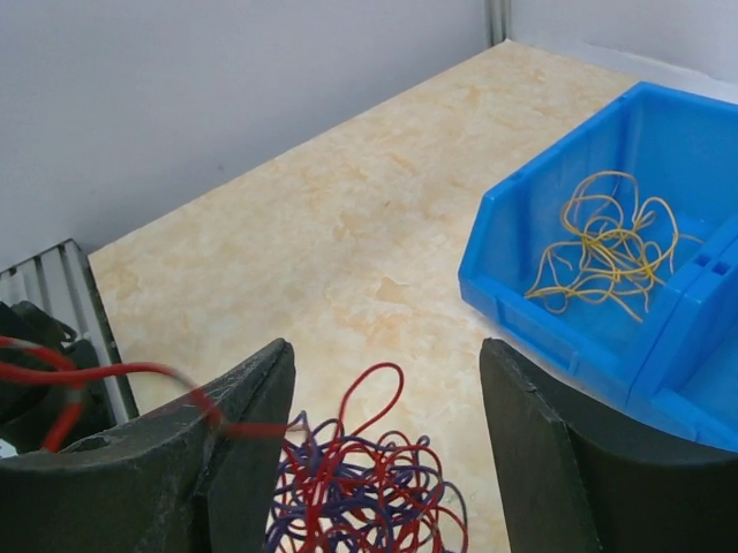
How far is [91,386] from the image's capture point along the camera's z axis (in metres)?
0.467

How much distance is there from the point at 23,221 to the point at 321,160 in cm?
36.8

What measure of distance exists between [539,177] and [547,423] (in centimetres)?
32.9

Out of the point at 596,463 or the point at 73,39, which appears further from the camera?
the point at 73,39

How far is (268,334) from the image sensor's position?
1.553 feet

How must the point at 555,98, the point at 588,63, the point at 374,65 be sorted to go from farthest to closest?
the point at 374,65, the point at 588,63, the point at 555,98

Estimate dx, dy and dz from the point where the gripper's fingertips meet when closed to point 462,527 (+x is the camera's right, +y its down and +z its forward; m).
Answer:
(0.054, 0.140, 0.166)

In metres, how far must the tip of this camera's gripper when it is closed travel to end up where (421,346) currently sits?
0.278

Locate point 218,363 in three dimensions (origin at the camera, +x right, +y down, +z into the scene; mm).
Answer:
(-136, 79, 463)

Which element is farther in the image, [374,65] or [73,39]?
[374,65]

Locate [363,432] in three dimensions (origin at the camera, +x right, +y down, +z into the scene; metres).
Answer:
(-0.003, 0.119, 0.379)

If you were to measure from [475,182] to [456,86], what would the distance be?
0.241 metres

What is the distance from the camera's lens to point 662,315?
0.901ft

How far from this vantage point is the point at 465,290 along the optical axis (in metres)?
0.400

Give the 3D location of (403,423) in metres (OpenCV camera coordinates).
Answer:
(0.026, 0.111, 0.376)

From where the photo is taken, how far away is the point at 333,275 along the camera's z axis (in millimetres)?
508

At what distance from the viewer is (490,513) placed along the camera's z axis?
317 millimetres

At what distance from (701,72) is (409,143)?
380mm

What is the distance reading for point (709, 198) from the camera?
1.367 feet

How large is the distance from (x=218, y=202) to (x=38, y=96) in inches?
8.54

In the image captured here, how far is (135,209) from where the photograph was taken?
68.8cm

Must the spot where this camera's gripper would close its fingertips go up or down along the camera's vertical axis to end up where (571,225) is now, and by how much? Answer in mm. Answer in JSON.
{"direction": "up", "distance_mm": 66}

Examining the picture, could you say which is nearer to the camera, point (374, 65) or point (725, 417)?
point (725, 417)

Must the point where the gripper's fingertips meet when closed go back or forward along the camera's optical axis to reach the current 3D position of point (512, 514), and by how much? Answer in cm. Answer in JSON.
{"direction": "back", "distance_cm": 4.0}

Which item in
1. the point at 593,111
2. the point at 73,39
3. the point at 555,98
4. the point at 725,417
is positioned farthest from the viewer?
the point at 555,98

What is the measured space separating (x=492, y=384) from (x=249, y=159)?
668mm

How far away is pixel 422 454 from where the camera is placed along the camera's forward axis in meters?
0.354
